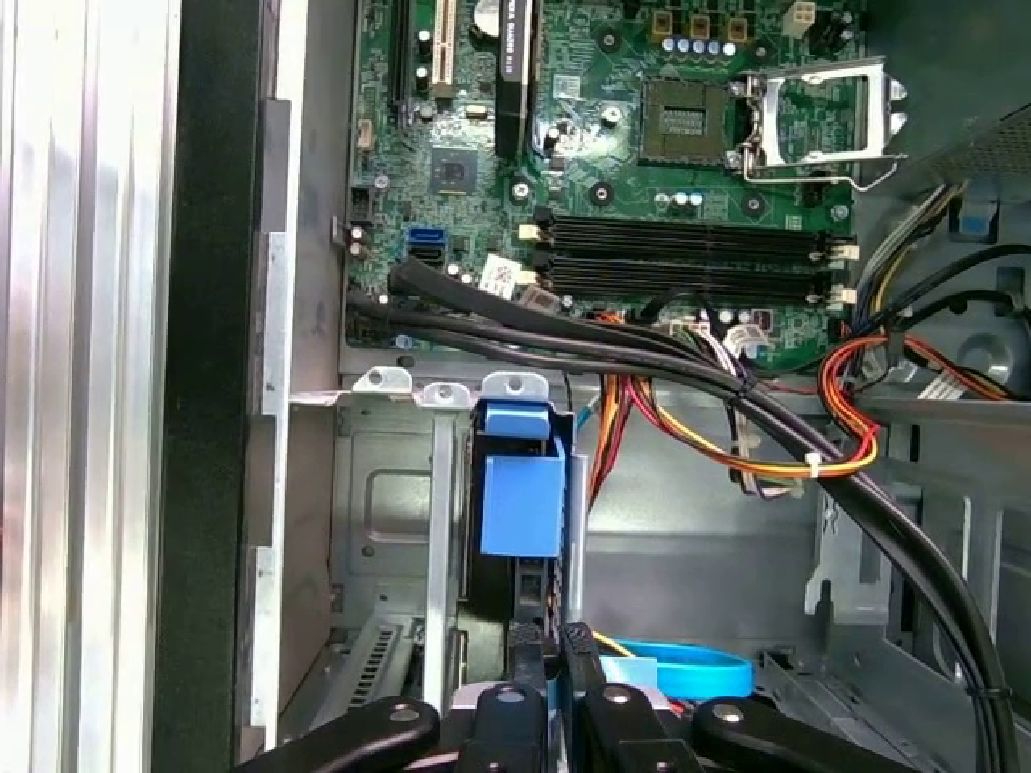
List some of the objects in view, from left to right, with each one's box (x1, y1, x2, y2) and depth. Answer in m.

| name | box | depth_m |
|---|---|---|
| green motherboard | [348, 0, 862, 369] | 0.306 |
| black cable bundle | [348, 259, 1020, 773] | 0.233 |
| blue plastic latch | [480, 436, 567, 559] | 0.165 |
| blue plastic latch | [483, 401, 551, 440] | 0.162 |
| metal CPU socket bracket | [738, 58, 907, 192] | 0.305 |
| blue plastic latch | [955, 200, 999, 238] | 0.323 |

